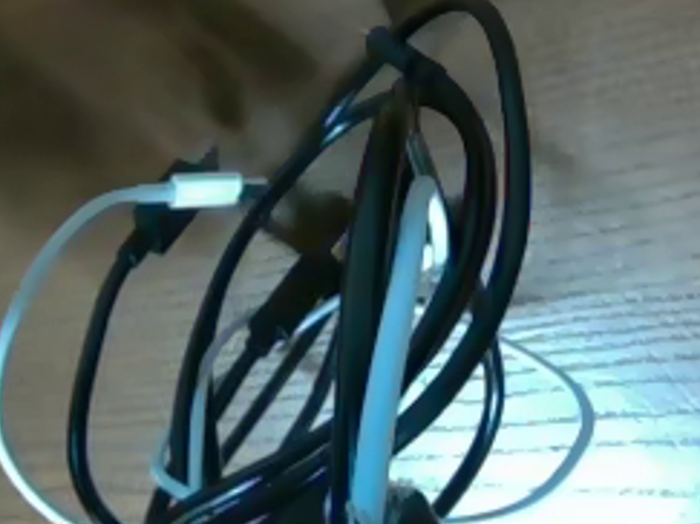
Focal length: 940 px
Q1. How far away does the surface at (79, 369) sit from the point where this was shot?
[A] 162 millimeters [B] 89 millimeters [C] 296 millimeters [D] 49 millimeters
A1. [C] 296 millimeters

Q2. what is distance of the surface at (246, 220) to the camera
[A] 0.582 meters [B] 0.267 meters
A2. [B] 0.267 meters

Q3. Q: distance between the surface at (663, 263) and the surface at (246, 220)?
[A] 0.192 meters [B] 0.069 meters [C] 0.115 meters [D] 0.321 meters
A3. [C] 0.115 meters

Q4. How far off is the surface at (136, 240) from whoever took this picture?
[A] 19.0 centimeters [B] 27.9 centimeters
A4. [B] 27.9 centimeters

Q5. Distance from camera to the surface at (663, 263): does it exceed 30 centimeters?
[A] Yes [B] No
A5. [B] No

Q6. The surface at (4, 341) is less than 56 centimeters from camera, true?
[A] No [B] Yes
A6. [B] Yes

